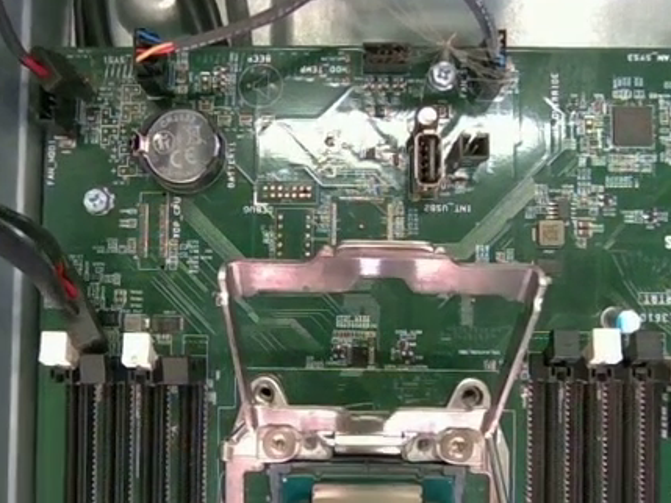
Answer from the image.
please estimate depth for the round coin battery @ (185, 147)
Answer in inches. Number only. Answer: 6.5
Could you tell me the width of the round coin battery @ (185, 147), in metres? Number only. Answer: 0.024
